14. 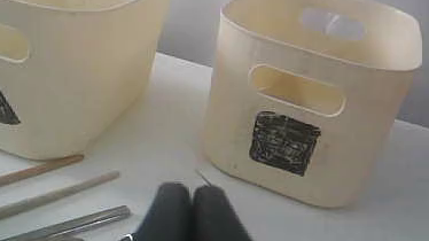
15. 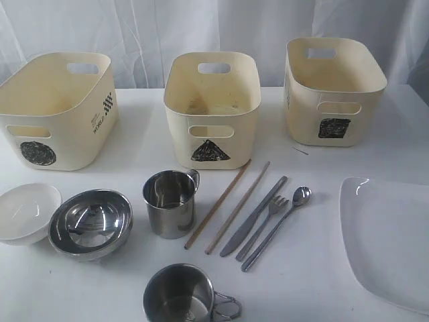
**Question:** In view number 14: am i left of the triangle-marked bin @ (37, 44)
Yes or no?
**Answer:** no

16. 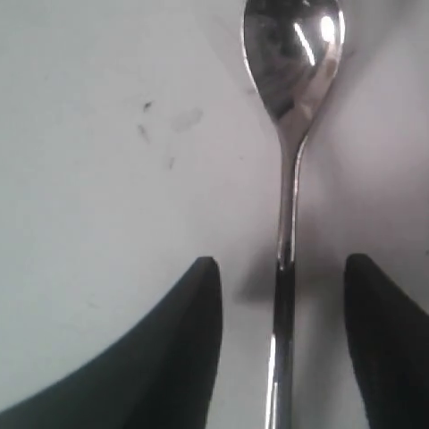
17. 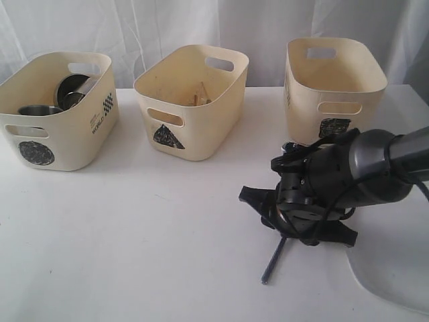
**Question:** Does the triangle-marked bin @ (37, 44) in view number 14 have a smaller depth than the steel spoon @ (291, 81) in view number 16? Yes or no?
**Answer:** no

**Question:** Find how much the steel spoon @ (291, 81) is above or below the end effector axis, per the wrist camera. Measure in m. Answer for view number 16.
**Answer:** 0.060 meters up

